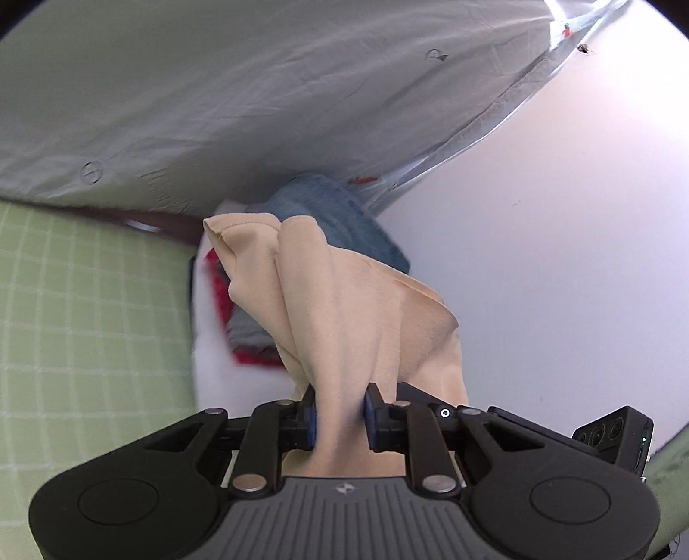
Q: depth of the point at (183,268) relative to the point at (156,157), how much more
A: 14.0 cm
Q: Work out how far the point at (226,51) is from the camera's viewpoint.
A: 25.1 cm
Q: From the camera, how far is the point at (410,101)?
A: 39.9 cm
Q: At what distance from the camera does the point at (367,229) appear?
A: 46.1 cm
